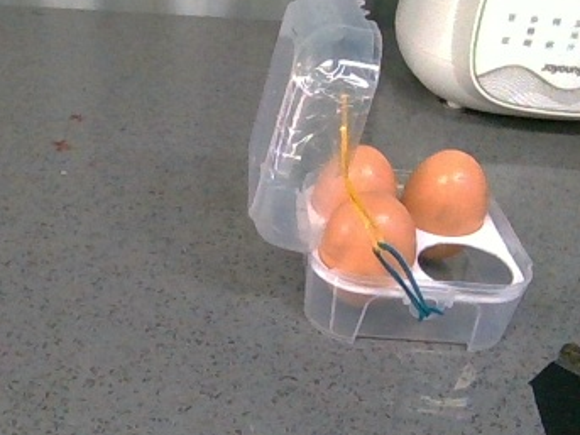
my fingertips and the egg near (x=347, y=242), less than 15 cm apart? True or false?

False.

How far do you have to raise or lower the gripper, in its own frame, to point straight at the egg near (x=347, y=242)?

8.3 cm down.

